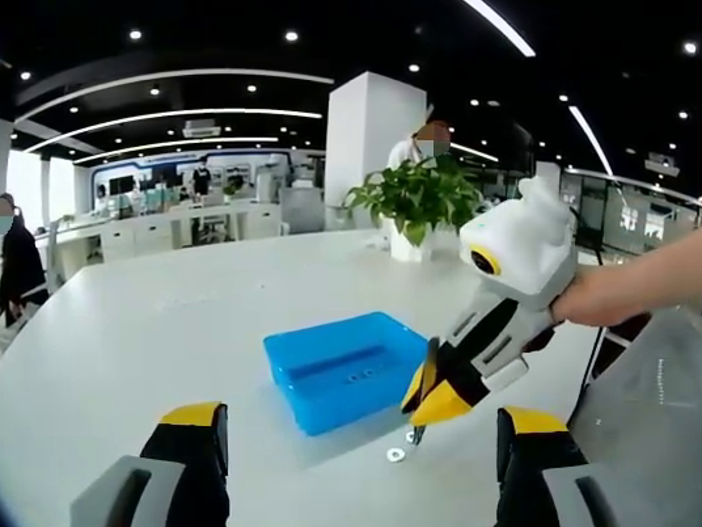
**Can you estimate how far the potted plant @ x=415, y=202 is from the surface at x=562, y=282?
A) 34 centimeters B) 20 centimeters C) 58 centimeters**
C

**Is the potted plant @ x=415, y=202 in excess of 150 centimeters from the lens?
A) Yes B) No**
B

**camera to the surface at x=400, y=100 distance pls
A) 482 centimeters B) 285 centimeters**
B

